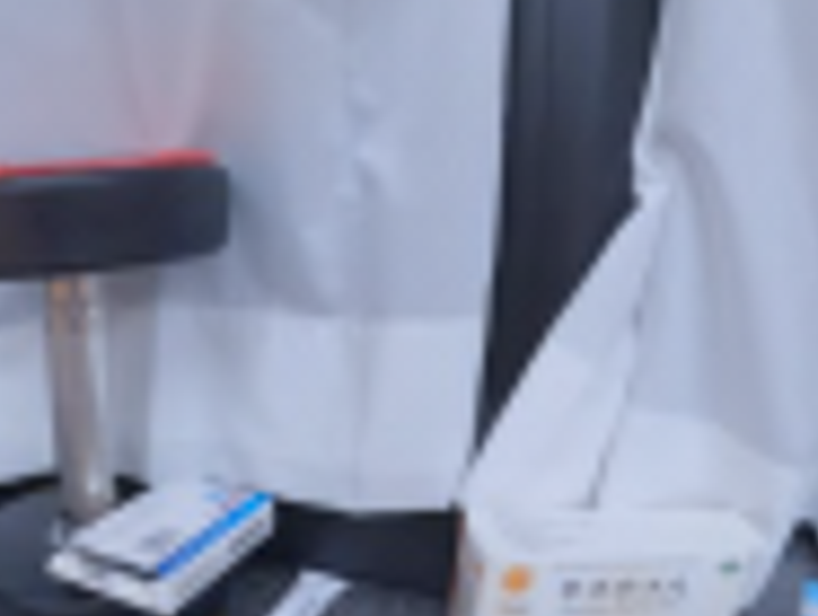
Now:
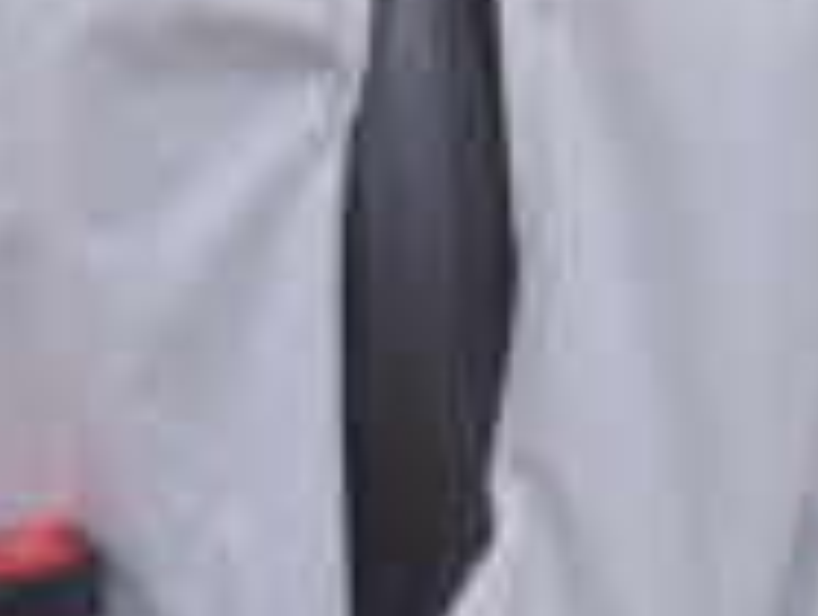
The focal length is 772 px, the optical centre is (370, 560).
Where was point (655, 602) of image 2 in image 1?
[786, 284]
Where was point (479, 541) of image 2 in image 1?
[622, 206]
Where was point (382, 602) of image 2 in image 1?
[523, 250]
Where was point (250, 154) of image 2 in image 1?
out of view
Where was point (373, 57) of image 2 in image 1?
out of view
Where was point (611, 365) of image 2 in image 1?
[757, 63]
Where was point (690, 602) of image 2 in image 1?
[816, 291]
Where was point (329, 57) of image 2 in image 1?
out of view
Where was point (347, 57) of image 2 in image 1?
out of view
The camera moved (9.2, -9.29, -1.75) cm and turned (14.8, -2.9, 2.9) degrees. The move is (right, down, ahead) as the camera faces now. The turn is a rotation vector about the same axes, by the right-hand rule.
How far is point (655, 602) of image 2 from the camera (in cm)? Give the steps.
Match in image 1: (786, 284)
Lens distortion: too large to triangulate
Depth by eye ~ 40.5 cm
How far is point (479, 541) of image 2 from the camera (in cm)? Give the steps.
Match in image 1: (622, 206)
Lens distortion: too large to triangulate
Depth by eye ~ 42.9 cm
